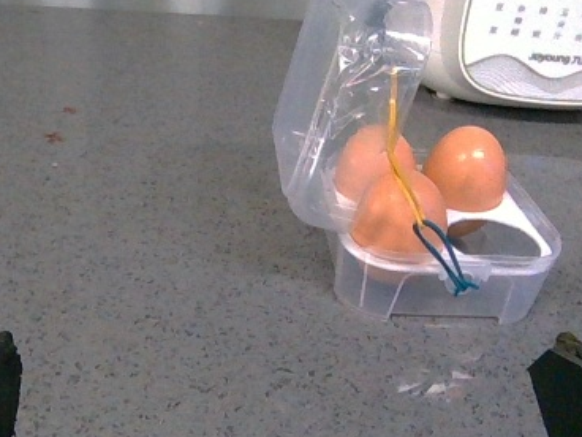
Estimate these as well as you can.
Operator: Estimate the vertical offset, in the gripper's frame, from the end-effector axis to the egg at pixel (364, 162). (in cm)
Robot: You'd move 4.4 centimetres down.
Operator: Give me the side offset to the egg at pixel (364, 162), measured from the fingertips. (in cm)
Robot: 5.3 centimetres to the right.
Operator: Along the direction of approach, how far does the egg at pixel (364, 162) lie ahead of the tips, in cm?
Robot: It's 17.2 centimetres.
